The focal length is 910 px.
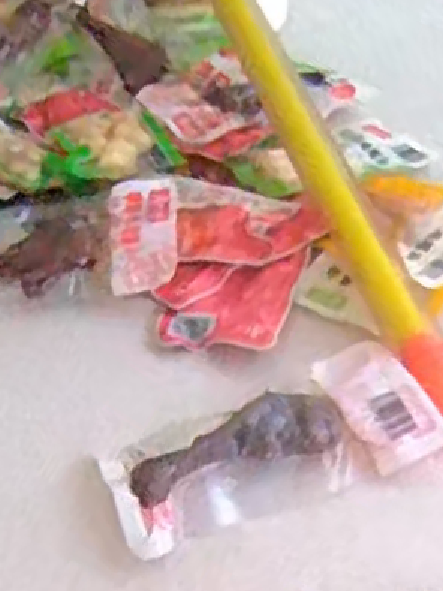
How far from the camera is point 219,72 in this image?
695 millimetres

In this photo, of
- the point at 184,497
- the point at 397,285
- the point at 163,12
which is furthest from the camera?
the point at 163,12

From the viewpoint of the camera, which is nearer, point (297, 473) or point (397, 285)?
point (297, 473)

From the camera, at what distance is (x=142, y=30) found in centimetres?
71.1

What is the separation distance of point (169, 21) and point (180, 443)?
1.288 ft

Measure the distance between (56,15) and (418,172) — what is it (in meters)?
0.302

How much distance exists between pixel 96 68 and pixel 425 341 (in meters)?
0.381

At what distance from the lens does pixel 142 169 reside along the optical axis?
1.917ft

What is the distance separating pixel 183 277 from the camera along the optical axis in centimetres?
53.4

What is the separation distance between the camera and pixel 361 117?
67.4cm

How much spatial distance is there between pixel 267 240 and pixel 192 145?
0.103m

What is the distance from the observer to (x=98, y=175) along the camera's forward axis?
573 millimetres

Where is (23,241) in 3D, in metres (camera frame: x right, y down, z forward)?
(-0.122, -0.033, 0.557)

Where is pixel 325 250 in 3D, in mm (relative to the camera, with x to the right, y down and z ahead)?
(62, -27, 552)

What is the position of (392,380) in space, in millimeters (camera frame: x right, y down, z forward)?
(86, 43, 460)

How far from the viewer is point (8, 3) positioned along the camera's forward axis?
28.23 inches

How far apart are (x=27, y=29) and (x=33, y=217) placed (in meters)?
0.199

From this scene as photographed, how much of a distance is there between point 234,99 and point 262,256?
151 mm

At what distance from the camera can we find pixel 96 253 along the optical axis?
1.790 ft

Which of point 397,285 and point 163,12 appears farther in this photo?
point 163,12

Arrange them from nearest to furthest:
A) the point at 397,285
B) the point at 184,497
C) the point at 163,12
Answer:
the point at 184,497 < the point at 397,285 < the point at 163,12

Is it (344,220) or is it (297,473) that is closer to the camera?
(297,473)

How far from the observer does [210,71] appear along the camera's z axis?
695 millimetres
